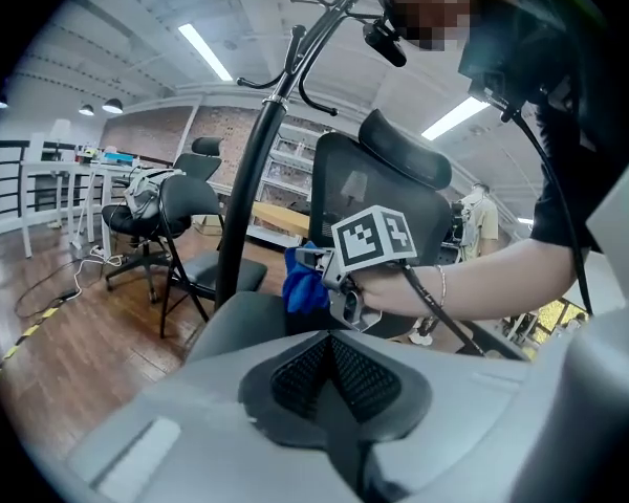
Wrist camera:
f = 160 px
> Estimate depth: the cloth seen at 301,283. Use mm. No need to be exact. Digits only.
282
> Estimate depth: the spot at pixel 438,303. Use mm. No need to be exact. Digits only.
150
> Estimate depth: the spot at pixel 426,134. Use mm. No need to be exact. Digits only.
1600
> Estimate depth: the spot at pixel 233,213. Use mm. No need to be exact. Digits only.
282
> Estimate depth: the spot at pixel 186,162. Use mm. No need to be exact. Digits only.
1063
